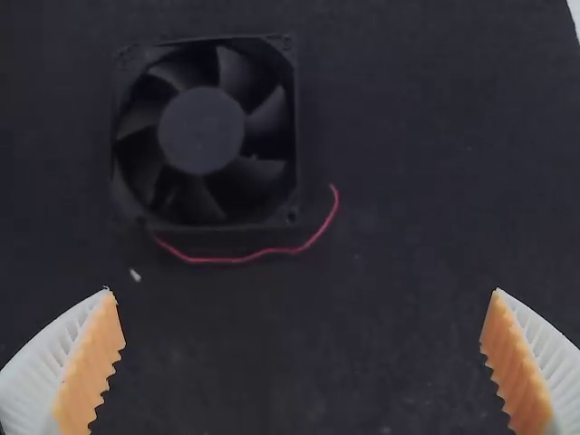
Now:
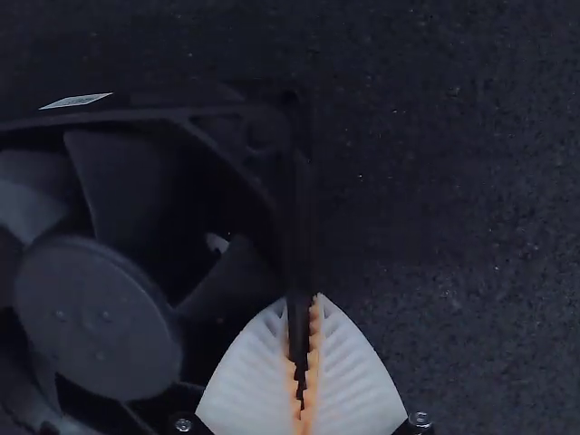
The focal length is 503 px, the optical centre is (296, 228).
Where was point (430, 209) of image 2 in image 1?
[344, 109]
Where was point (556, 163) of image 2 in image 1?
[398, 88]
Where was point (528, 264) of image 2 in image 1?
[395, 133]
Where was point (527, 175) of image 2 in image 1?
[385, 93]
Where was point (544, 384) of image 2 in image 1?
[427, 207]
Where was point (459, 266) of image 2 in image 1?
[361, 135]
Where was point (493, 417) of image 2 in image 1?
[402, 231]
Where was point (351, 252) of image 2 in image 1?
[312, 130]
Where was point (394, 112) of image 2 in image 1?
[326, 72]
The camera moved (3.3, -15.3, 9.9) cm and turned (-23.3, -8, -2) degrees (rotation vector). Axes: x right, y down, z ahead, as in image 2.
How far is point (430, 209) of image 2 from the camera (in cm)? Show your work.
Match in image 1: (344, 109)
Lens distortion: small
Corrected for the turn = (344, 109) rotated by (23.3, 8, 2) degrees = (445, -150)
Disparity in y = -150 − 209 = -359 px
Pixels from centre = -150 − 228 = -378 px
Depth = (focal length × move down − pixels from centre × move ahead) ÷ disparity = (503 × (-15.3) − (-378) × 9.9) ÷ (-359) = (-7695.9 − (-3742.2)) ÷ (-359) = -3953.7 ÷ (-359) = 11.0 cm
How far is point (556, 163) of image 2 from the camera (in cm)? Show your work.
Match in image 1: (398, 88)
Lens distortion: too large to triangulate
Depth by eye ≈ 9.9 cm
